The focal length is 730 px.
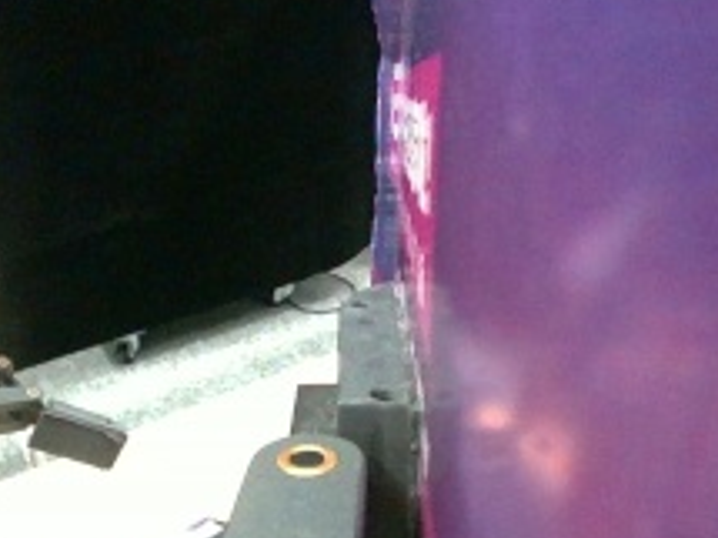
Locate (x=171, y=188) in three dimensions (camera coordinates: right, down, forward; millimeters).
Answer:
(-351, -149, 1375)

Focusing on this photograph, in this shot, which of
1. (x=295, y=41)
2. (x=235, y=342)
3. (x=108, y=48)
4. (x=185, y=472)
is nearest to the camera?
(x=185, y=472)

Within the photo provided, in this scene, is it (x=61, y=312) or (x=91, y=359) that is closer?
(x=61, y=312)

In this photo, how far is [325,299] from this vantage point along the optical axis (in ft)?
5.849

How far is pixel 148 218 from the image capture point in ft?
4.515

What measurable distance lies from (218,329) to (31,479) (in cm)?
127.7

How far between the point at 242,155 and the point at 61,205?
349 mm

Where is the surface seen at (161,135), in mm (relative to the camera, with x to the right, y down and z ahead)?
(-353, -239, 1318)

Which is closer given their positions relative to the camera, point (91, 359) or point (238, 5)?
point (238, 5)

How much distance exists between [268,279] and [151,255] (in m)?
0.280

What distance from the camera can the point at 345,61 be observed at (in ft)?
4.792

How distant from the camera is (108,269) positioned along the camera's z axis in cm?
137.1

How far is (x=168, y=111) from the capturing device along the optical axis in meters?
1.308

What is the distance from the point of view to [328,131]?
59.64 inches

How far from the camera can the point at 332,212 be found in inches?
63.44

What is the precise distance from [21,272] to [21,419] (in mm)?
1048

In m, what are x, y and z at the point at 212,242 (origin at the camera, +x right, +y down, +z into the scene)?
(-0.297, -0.053, 1.479)

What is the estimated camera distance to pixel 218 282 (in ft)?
5.029

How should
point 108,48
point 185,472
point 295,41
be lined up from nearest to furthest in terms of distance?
point 185,472
point 108,48
point 295,41

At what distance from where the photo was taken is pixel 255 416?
1.507 feet

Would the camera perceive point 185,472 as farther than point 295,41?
No

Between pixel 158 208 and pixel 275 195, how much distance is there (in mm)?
249

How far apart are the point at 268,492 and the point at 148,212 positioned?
4.445 ft
